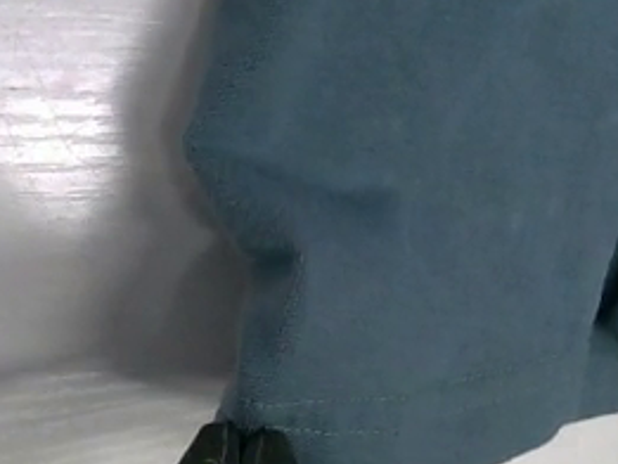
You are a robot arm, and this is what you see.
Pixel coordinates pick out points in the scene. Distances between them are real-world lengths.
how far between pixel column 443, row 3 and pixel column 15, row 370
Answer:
About 10.0 cm.
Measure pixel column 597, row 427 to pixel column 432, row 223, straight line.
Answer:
About 11.0 cm.
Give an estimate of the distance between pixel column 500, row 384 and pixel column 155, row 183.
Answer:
About 9.1 cm.
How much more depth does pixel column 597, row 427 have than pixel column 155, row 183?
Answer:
About 9.9 cm.
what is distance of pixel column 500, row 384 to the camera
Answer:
About 20.3 cm.
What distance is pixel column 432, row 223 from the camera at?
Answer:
About 18.4 cm.
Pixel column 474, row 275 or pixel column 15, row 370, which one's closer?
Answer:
Pixel column 15, row 370.
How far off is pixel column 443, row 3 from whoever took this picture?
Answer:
About 17.3 cm.
